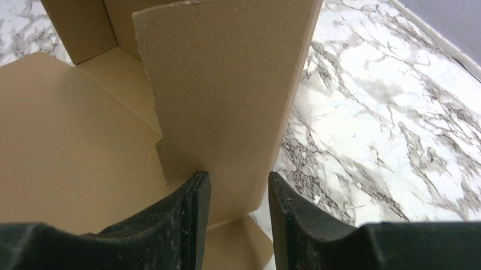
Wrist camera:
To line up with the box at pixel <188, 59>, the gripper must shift left.
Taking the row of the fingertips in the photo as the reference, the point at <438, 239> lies below it.
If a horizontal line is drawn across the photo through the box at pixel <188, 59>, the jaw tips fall below it.
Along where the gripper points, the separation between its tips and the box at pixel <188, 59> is 0.007 metres.
